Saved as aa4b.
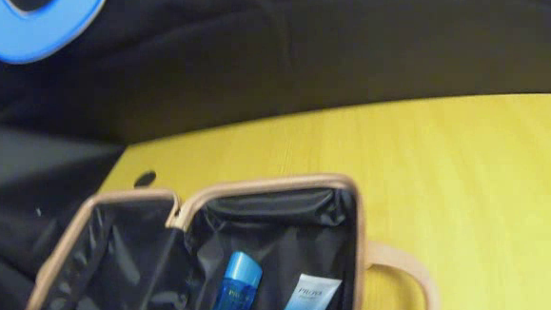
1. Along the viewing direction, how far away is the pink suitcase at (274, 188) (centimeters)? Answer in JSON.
{"estimate_cm": 36.6}
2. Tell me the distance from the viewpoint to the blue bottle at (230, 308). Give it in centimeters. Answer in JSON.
{"estimate_cm": 28.5}
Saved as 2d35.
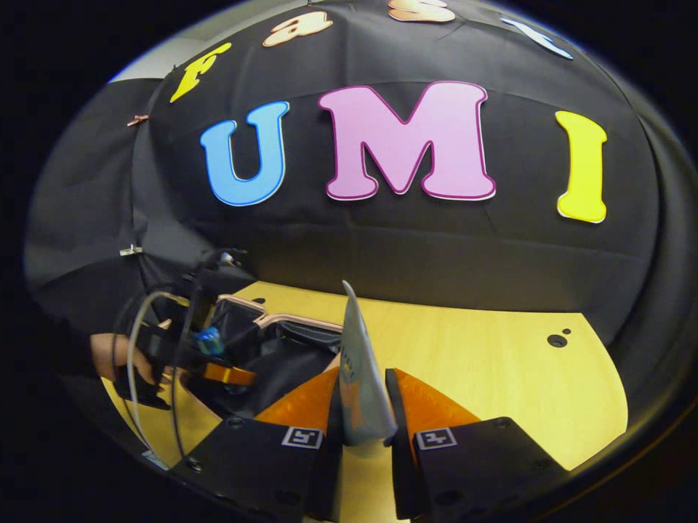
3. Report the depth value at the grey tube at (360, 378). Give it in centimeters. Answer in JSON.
{"estimate_cm": 9.6}
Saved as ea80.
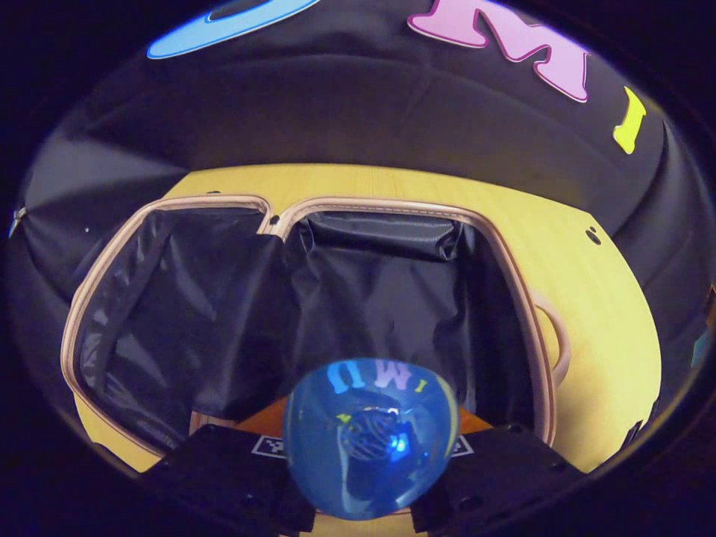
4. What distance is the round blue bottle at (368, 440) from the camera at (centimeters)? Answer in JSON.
{"estimate_cm": 6.2}
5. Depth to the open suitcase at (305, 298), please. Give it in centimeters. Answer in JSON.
{"estimate_cm": 23.5}
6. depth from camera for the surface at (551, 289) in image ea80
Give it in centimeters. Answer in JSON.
{"estimate_cm": 28.7}
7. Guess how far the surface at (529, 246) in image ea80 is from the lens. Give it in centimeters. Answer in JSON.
{"estimate_cm": 34.7}
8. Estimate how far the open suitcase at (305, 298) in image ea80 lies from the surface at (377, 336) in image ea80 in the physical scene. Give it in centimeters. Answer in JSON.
{"estimate_cm": 8.3}
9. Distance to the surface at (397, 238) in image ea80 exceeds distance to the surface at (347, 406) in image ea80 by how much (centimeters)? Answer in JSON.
{"estimate_cm": 18.5}
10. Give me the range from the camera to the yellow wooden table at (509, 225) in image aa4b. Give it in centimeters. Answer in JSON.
{"estimate_cm": 28.4}
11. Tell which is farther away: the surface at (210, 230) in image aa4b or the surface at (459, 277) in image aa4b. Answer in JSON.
{"estimate": "surface at (210, 230) in image aa4b"}
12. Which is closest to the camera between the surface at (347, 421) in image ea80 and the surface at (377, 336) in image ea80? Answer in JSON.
{"estimate": "surface at (347, 421) in image ea80"}
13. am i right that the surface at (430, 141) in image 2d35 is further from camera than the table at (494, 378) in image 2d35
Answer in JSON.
{"estimate": true}
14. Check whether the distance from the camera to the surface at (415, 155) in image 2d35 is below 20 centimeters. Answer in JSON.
{"estimate": false}
